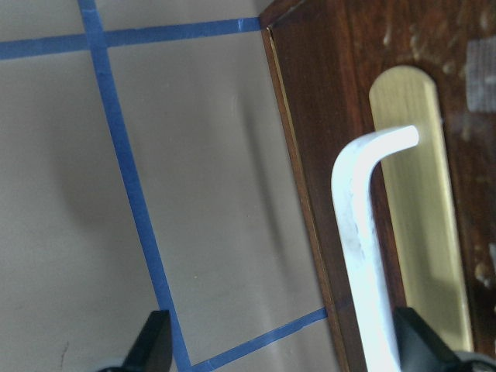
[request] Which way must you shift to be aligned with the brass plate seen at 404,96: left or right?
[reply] Right.
